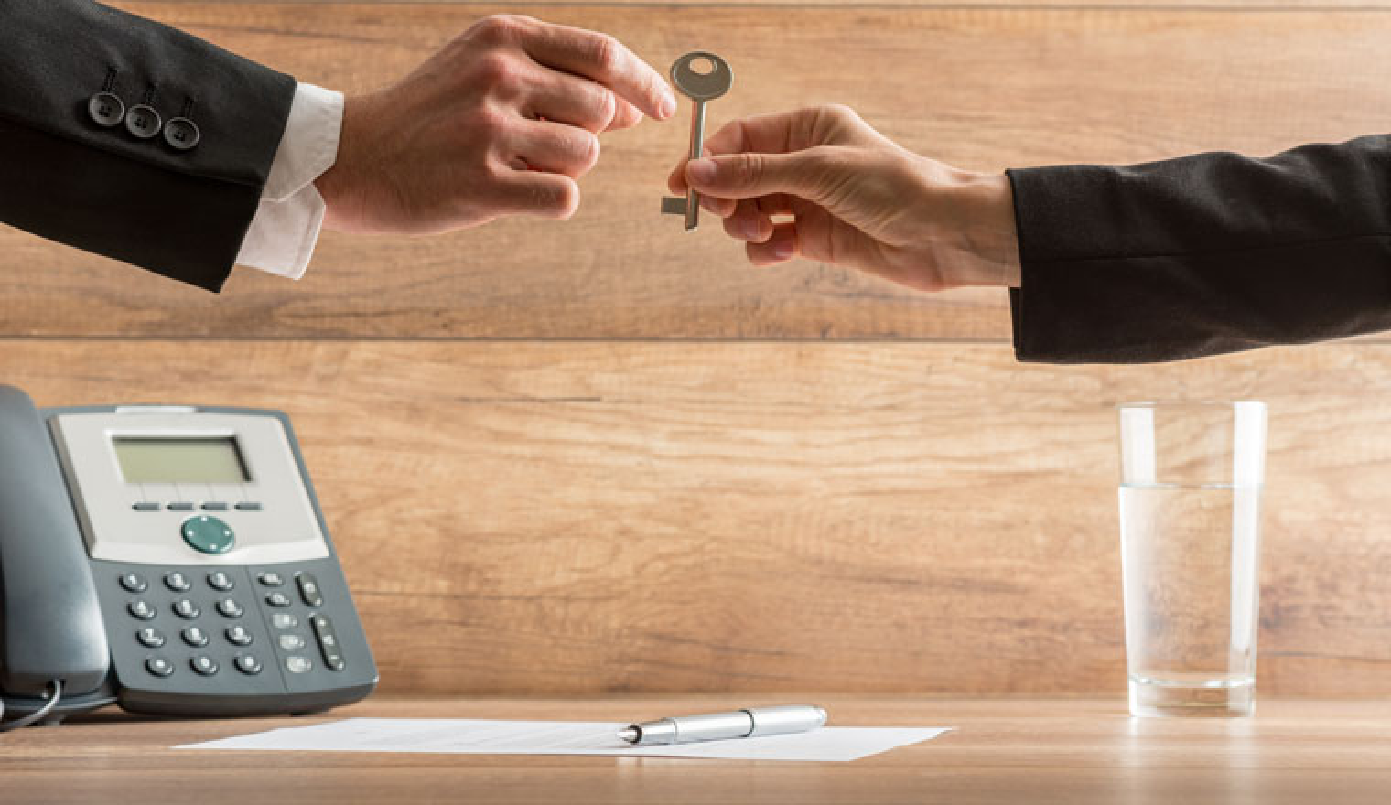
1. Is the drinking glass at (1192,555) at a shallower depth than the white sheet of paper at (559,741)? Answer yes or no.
no
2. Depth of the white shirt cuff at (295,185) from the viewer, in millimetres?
1106 millimetres
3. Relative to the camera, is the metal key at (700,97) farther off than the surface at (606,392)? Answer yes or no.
no
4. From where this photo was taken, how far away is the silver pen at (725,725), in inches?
41.5 inches
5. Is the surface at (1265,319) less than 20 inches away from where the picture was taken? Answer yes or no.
no
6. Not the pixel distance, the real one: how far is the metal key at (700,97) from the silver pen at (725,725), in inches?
12.8 inches
